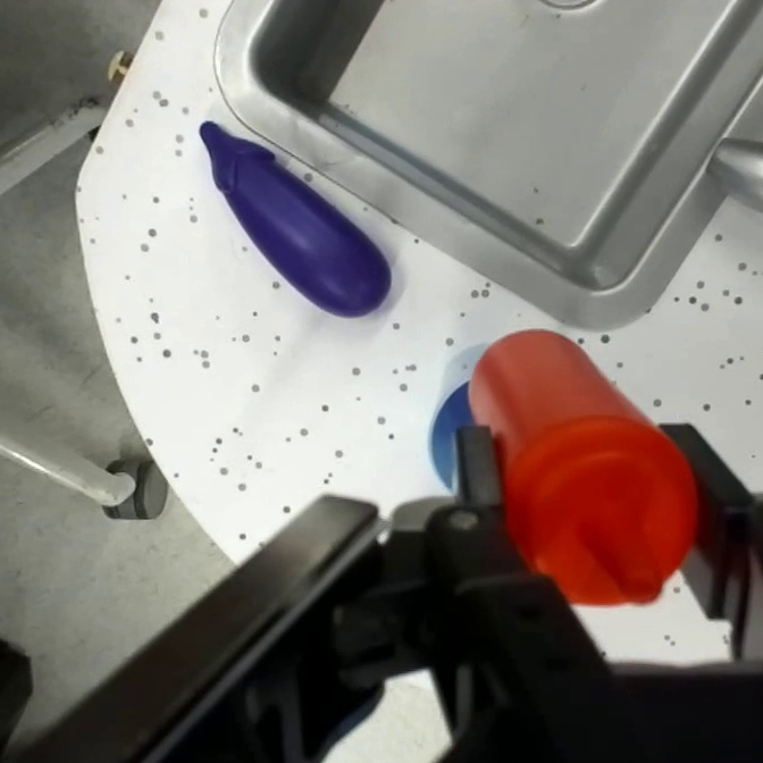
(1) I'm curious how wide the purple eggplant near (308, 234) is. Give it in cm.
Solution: Close to 3cm.
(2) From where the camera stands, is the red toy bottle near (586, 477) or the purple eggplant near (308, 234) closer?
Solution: Going with the red toy bottle.
